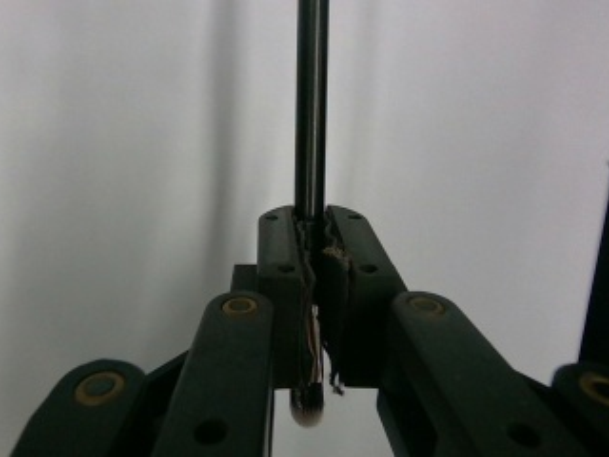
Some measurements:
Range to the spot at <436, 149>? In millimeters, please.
Around 168 mm.

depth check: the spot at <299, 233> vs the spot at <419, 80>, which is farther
The spot at <419, 80> is further away.

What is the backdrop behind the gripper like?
A plain, pale cloth-like backdrop

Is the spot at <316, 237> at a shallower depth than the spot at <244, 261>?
Yes.

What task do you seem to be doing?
You seem to be holding a dark rod upright between your gripper's fingers.

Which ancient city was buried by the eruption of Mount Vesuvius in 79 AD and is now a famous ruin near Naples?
The city was Pompeii.

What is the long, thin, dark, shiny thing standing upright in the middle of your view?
A black rod

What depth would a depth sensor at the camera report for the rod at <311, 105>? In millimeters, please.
About 90 mm.

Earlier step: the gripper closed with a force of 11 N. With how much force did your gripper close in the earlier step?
It closed with a force of 11 N.

